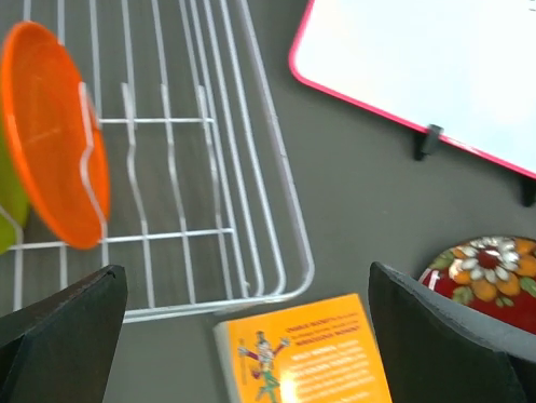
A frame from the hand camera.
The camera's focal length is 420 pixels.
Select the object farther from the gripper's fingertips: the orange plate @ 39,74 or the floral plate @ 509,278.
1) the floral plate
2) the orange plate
1
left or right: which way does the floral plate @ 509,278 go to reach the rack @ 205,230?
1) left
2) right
1
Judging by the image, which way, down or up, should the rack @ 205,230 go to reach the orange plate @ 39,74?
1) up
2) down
1
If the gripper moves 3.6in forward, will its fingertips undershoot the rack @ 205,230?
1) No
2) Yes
2
